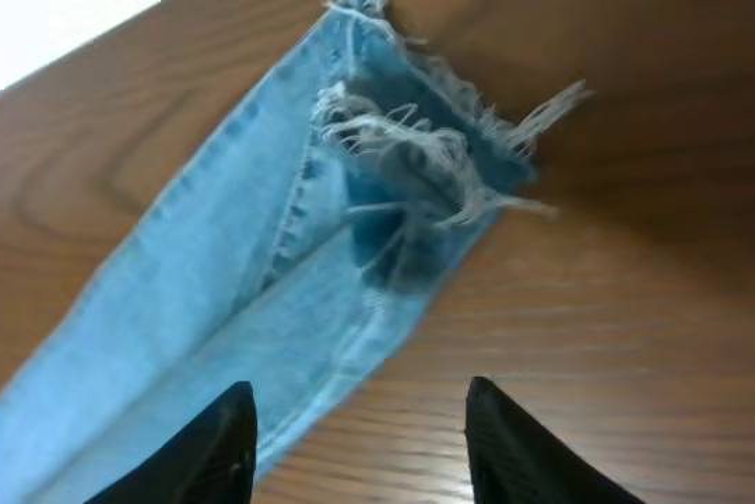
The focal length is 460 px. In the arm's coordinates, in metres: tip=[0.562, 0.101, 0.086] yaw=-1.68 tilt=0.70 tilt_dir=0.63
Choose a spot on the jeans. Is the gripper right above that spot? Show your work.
Jeans: pixel (267, 282)
Where the gripper would land: (478, 355)
Offset right in the picture ≈ -0.106 m
Offset up in the picture ≈ 0.028 m
Picture right, in the arm's axes = (cos(yaw), sin(yaw)) = (cos(-1.68), sin(-1.68)) = (-0.109, -0.994)
Picture up, in the arm's axes = (-sin(yaw), cos(yaw)) = (0.994, -0.109)
Move = offset right * picture right + offset up * picture up = -0.106 * (-0.109, -0.994) + 0.028 * (0.994, -0.109) = (0.039, 0.102) m
Goal = tip + move = (0.562, 0.101) + (0.039, 0.102) = (0.601, 0.203) m
Distance to move = sqrt(0.039^2 + 0.102^2) = 0.109 m
Lined up (within 0.02 m)? 0.109 >= 0.02, so no
